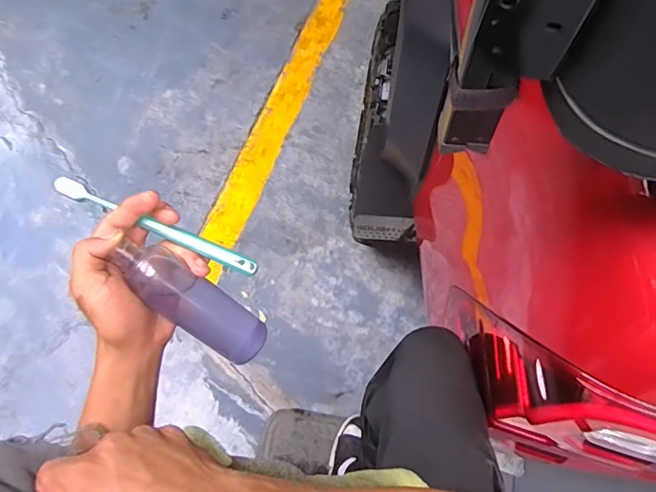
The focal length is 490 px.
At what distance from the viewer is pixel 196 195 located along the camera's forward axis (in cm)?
211.6

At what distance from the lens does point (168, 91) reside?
236.6 cm

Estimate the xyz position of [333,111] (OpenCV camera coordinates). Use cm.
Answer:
(2.5, -64.2, 234.2)

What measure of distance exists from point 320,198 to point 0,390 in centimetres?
140.9

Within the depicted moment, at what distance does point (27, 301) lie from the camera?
183.8 cm

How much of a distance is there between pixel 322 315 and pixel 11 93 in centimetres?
189.0

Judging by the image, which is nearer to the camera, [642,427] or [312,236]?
[642,427]

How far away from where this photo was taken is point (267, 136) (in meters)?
2.28

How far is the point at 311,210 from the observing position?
7.018 ft

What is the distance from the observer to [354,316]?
185.7cm

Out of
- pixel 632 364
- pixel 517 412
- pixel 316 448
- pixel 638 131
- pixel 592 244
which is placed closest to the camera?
pixel 638 131

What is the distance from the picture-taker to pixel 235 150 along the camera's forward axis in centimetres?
221.3

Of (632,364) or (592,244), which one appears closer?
(632,364)

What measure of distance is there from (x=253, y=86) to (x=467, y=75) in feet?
6.89

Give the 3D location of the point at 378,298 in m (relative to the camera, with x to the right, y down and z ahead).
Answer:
(0.193, 0.203, 1.892)

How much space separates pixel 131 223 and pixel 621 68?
0.39 meters

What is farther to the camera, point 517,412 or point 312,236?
point 312,236

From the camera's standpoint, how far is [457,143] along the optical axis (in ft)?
1.68

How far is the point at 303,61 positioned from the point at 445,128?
2.12m

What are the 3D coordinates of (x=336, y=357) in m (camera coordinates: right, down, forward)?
(0.029, 0.405, 1.777)

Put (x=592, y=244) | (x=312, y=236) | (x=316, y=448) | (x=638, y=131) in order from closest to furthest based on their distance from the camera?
(x=638, y=131), (x=592, y=244), (x=316, y=448), (x=312, y=236)

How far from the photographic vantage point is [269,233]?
202.0 cm

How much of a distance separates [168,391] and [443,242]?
114.5cm
